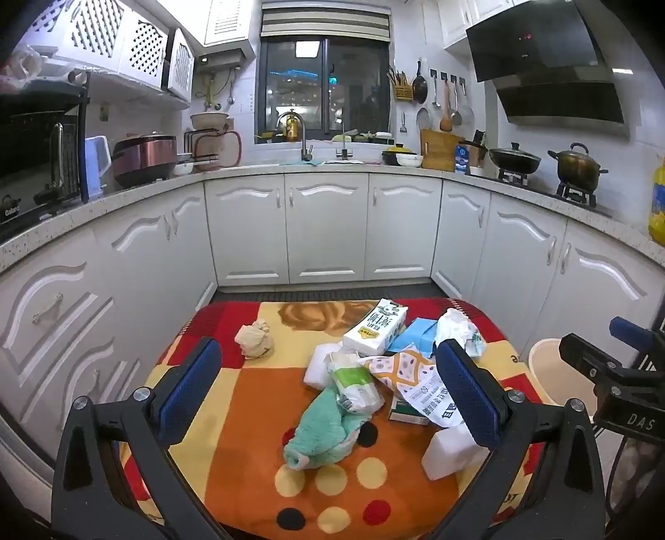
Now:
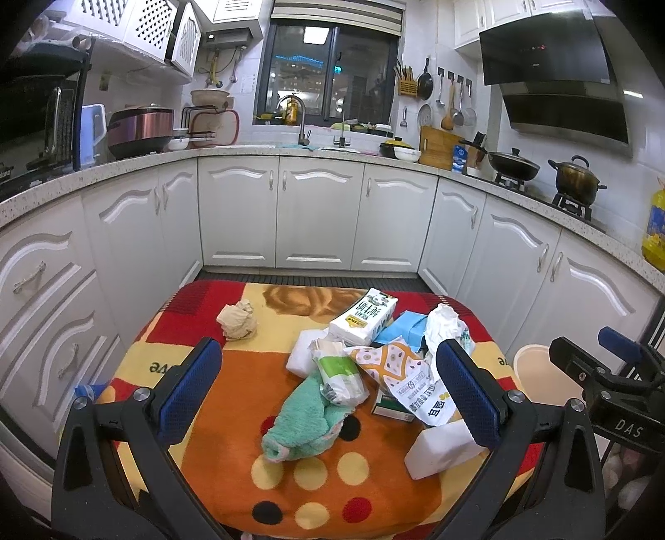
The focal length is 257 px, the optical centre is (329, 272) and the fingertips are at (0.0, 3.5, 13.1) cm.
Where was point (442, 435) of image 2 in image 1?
[456, 436]
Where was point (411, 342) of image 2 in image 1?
[423, 348]
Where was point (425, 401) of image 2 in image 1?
[439, 404]
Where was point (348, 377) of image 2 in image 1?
[362, 386]
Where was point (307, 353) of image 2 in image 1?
[323, 366]
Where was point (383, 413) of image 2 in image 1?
[399, 419]
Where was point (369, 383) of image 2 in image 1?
[384, 391]
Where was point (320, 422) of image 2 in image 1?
[338, 430]
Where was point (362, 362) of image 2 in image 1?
[375, 371]
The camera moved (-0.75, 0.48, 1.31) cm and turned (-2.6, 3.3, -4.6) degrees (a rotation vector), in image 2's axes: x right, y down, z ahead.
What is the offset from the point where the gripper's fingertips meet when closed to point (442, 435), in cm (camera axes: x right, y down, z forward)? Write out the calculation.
Same point in image 1: (456, 436)
Lens distortion: too large to triangulate
Depth by eye ≈ 17.2 cm
Right of the camera ≈ 9.8 cm
Down from the camera ≈ 14.1 cm
From the fingertips = (right, down, depth) - fingertips = (9.8, 14.1, 17.2) - (0.0, 3.5, 13.1) = (9.8, 10.6, 4.1) cm
Would closing now pinch that exact spot? no
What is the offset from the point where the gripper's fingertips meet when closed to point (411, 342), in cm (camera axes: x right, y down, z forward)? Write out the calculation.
Same point in image 1: (423, 348)
Lens distortion: too large to triangulate
Depth by eye ≈ 30.6 cm
Right of the camera ≈ 10.5 cm
Down from the camera ≈ 8.9 cm
From the fingertips = (right, down, depth) - fingertips = (10.5, 8.9, 30.6) - (0.0, 3.5, 13.1) = (10.5, 5.4, 17.5) cm
Would closing now pinch that exact spot? no
